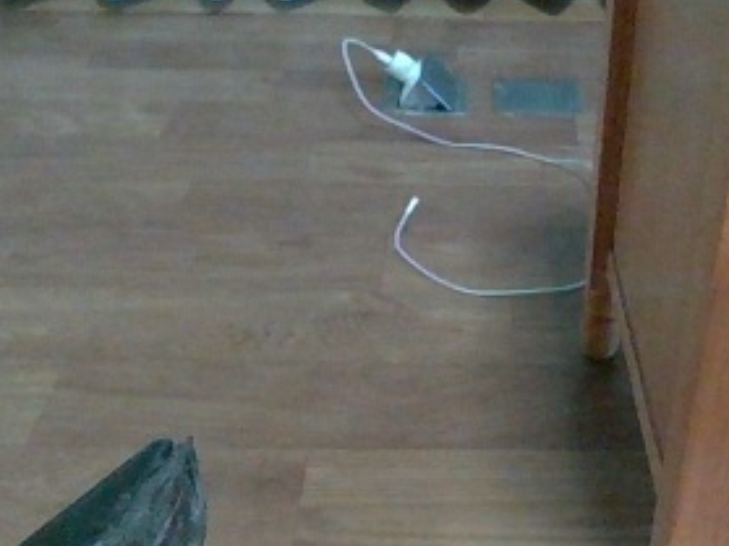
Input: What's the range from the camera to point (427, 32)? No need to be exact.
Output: ~168 cm
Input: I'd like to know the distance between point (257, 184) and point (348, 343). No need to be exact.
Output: ~33 cm
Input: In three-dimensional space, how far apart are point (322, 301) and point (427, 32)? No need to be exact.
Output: ~76 cm
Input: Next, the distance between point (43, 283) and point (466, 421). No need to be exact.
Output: ~47 cm
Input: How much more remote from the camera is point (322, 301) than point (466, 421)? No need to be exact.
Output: ~16 cm
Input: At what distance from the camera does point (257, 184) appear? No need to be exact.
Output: ~127 cm
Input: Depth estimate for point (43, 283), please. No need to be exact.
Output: ~111 cm
